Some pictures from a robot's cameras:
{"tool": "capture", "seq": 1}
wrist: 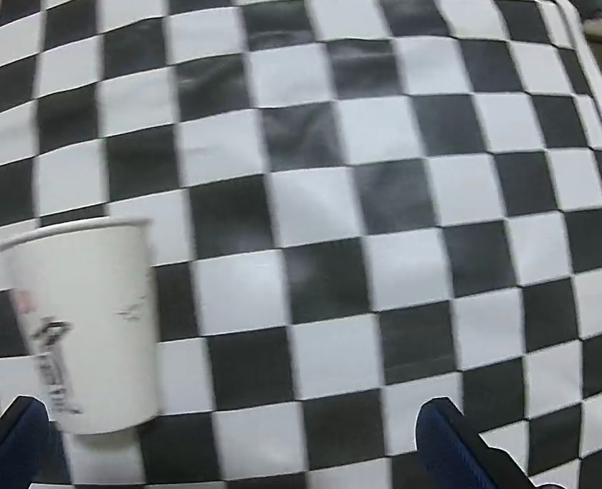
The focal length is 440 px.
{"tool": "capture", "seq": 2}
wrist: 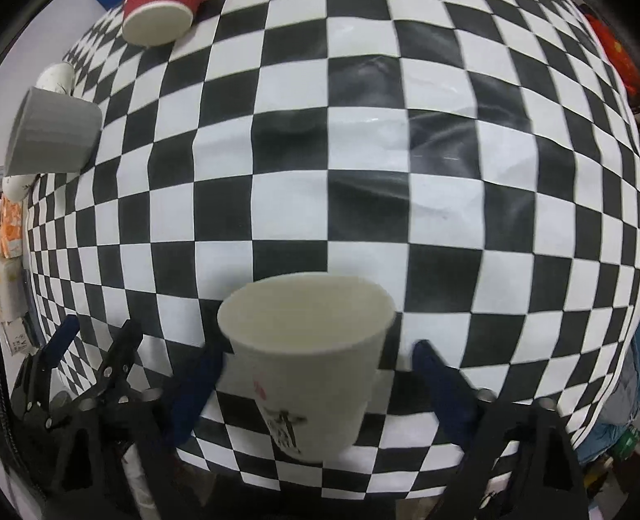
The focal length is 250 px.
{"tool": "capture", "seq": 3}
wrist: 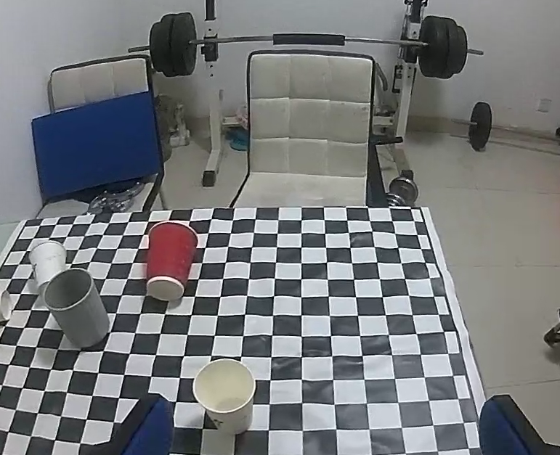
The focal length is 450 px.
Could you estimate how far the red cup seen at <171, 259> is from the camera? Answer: 29.8 in
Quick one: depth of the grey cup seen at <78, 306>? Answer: 25.2 in
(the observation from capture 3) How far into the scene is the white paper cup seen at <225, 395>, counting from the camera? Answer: 22.9 in
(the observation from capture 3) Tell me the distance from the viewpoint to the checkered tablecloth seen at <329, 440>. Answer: 22.2 in
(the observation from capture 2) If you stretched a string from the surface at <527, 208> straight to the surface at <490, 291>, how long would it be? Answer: 2.4 in
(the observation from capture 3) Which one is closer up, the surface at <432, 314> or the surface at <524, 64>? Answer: the surface at <432, 314>
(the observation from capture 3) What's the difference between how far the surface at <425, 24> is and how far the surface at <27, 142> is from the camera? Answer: 24.9 in
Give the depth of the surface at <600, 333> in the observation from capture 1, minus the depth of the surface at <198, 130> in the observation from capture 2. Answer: 4.1 in
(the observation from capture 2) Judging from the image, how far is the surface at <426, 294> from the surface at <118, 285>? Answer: 9.8 in
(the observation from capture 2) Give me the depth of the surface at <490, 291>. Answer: 5.2 in
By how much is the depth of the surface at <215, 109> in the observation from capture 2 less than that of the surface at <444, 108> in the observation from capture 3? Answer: 102.9 in
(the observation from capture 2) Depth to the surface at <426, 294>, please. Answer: 5.5 in
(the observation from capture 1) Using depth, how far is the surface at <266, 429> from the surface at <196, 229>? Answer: 4.6 in
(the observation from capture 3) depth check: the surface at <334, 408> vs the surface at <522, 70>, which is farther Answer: the surface at <522, 70>
